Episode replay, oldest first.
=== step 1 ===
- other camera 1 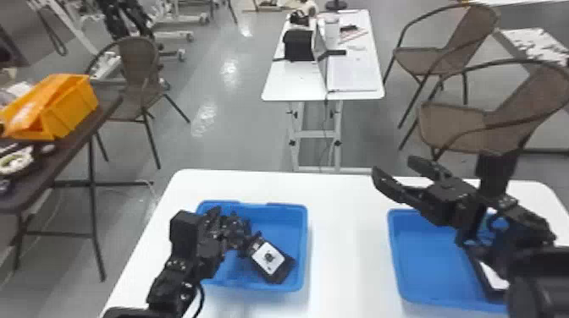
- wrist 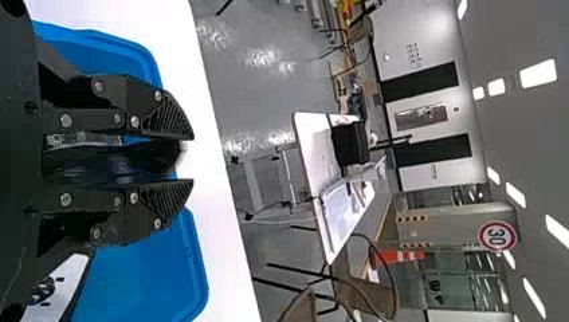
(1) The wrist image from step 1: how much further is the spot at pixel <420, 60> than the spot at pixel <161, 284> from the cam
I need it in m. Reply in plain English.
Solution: The additional distance from the camera to the spot at pixel <420, 60>, beyond the spot at pixel <161, 284>, is 8.84 m.
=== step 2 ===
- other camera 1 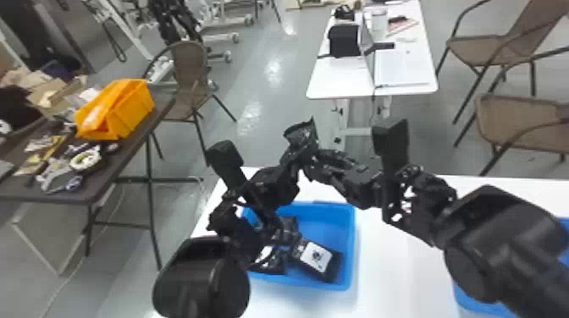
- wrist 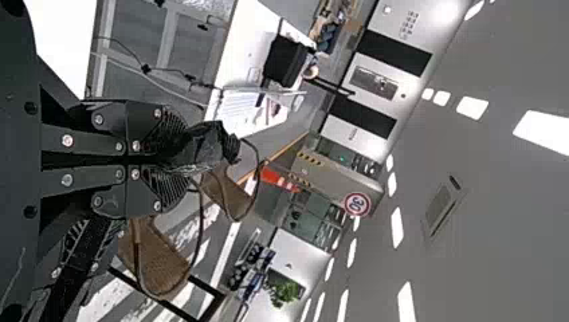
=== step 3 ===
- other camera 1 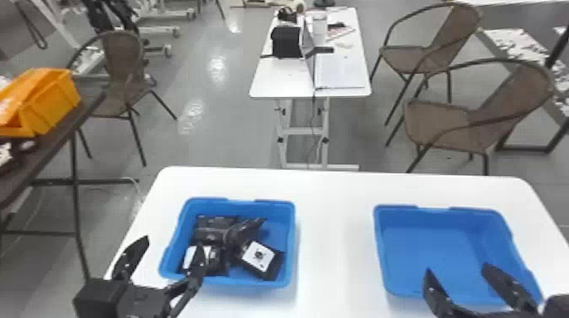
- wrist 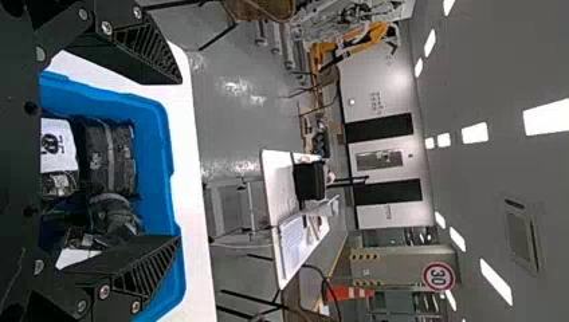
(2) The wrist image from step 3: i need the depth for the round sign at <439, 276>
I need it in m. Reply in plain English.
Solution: Along the camera's viewing axis, the round sign at <439, 276> is 4.36 m out.
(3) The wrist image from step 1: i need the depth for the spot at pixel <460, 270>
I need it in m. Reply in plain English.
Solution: Measured from the camera, the spot at pixel <460, 270> is 9.22 m away.
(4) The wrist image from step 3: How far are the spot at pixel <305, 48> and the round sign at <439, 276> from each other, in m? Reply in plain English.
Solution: The 3D distance between the spot at pixel <305, 48> and the round sign at <439, 276> comes to 4.53 m.
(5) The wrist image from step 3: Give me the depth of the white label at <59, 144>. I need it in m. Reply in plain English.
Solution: The white label at <59, 144> is at a depth of 0.34 m.
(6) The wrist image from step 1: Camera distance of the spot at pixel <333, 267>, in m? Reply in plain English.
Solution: Along the camera's viewing axis, the spot at pixel <333, 267> is 1.88 m out.
